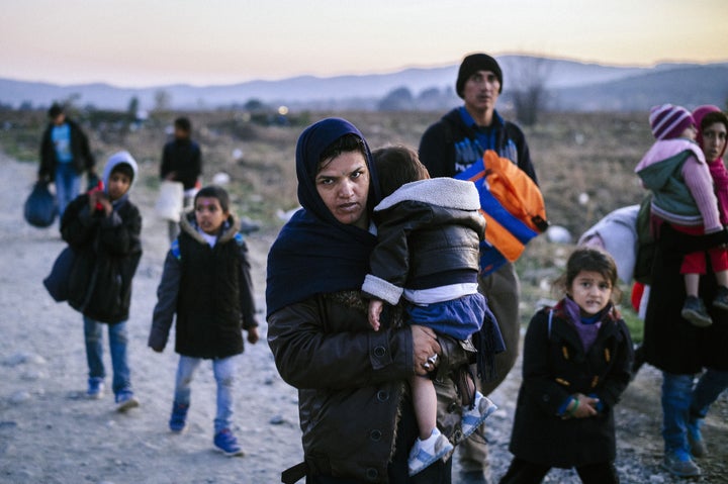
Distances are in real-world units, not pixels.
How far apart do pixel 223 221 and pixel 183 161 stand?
16.8 feet

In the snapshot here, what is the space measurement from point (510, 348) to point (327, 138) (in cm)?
218

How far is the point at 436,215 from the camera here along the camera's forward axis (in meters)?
1.95

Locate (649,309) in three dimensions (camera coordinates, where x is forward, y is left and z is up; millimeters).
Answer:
(4039, -1853, -439)

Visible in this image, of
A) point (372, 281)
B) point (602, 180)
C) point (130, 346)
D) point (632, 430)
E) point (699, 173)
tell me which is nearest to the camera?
point (372, 281)

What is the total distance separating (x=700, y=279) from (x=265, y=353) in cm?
386

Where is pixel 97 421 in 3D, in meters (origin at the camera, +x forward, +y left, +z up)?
(4.43, 1.90, -1.28)

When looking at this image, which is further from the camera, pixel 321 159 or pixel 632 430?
pixel 632 430

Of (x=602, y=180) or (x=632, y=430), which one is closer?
(x=632, y=430)

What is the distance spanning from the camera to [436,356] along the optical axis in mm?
2016

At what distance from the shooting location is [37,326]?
6387 millimetres

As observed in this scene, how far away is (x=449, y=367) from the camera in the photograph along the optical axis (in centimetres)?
207

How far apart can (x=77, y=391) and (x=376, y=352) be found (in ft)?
12.7

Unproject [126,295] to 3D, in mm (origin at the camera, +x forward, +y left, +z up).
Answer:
(4656, 1773, -401)

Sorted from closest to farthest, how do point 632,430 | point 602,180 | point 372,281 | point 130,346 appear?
point 372,281, point 632,430, point 130,346, point 602,180

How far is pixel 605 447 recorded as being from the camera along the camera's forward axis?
3137 millimetres

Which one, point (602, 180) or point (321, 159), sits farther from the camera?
point (602, 180)

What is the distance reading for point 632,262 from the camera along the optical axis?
4.12m

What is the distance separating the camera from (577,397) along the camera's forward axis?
123 inches

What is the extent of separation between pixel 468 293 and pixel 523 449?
160cm

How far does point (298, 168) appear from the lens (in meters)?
2.08

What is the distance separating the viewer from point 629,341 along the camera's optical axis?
321 cm

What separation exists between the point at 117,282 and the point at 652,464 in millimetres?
3882
